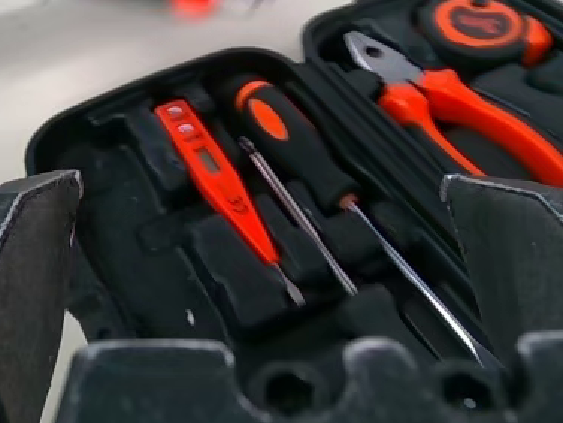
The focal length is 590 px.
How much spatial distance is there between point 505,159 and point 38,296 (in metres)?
0.234

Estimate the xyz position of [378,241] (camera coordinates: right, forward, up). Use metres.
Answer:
(0.038, 0.237, -0.011)

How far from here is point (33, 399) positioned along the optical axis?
0.238 ft

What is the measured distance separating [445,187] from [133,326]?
15.3 cm

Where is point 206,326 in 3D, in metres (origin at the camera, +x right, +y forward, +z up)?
(-0.029, 0.230, -0.044)

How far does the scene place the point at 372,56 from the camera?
31.3 cm

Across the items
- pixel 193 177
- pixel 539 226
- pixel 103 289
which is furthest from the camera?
pixel 193 177

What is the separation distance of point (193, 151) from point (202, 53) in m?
0.105

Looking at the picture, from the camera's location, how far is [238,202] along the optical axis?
248mm

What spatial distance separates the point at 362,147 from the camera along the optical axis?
0.866 ft

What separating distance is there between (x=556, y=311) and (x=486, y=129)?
21.5 centimetres

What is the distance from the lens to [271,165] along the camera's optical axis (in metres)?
0.271

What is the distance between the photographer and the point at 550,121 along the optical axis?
0.272 metres

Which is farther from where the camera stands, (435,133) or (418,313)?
(435,133)

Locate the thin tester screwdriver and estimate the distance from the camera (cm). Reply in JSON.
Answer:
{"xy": [209, 178], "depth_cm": 25.5}

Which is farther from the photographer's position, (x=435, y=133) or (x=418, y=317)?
(x=435, y=133)

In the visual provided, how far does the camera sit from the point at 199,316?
233mm

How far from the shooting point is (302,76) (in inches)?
11.44
